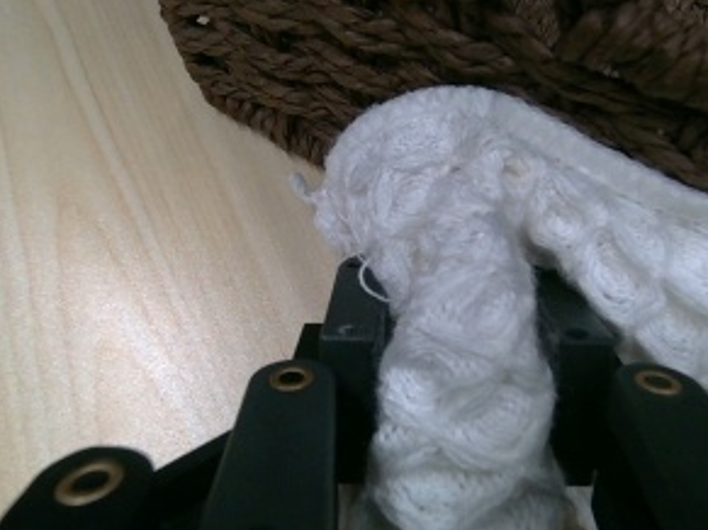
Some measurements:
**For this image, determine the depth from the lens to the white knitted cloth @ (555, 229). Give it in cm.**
That's 7.8 cm.

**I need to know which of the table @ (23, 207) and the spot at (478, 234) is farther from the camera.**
The table @ (23, 207) is deeper.

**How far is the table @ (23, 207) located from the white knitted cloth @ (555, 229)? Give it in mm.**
Approximately 126 mm.

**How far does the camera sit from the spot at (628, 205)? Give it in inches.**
The spot at (628, 205) sits about 3.0 in away.

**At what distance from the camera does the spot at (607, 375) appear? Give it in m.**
0.070 m from the camera.

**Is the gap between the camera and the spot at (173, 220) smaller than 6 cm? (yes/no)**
No.

